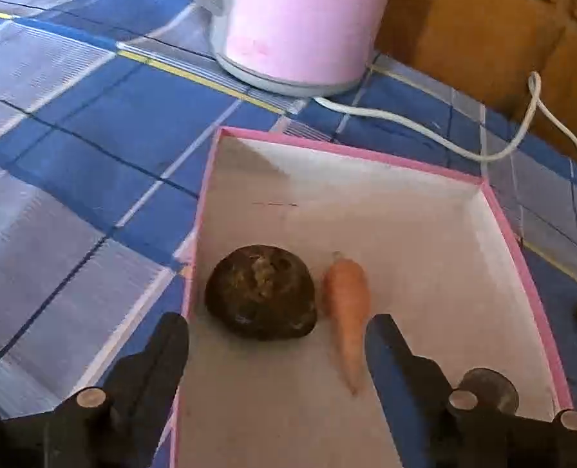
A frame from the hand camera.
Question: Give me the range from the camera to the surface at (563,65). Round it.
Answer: about 36 cm

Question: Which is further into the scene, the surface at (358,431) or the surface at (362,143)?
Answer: the surface at (362,143)

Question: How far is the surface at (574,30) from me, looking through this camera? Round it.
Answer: about 33 cm

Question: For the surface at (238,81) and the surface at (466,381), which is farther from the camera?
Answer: the surface at (238,81)

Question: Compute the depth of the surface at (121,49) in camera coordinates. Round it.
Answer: about 31 cm

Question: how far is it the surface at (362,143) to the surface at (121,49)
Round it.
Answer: about 23 cm

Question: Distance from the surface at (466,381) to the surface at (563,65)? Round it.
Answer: about 42 cm

